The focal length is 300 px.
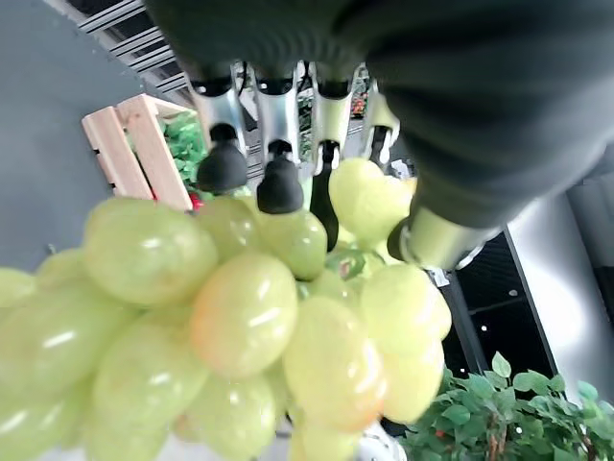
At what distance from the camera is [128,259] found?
0.074 m

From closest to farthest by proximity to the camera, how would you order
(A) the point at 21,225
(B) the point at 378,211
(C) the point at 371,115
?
(B) the point at 378,211, (C) the point at 371,115, (A) the point at 21,225

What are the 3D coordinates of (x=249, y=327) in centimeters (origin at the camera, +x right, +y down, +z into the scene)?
(-1.5, 1.9, 7.3)

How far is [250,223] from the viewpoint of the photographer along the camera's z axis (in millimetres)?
98

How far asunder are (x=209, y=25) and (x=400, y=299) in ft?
0.269

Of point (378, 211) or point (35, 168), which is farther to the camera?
point (35, 168)

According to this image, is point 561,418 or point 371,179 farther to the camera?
point 561,418

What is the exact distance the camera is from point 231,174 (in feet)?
0.377

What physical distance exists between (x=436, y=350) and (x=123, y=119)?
0.720 metres

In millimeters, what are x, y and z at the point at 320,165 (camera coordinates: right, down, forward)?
(3, -35, 128)

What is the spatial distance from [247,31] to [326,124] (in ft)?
0.205

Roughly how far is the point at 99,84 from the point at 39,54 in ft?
0.491

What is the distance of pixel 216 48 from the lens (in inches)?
2.71

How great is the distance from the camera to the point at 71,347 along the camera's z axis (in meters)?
0.072

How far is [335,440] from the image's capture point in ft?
0.285

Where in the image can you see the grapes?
[240,317]

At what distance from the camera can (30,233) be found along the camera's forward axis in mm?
411

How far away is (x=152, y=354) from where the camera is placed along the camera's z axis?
74 mm
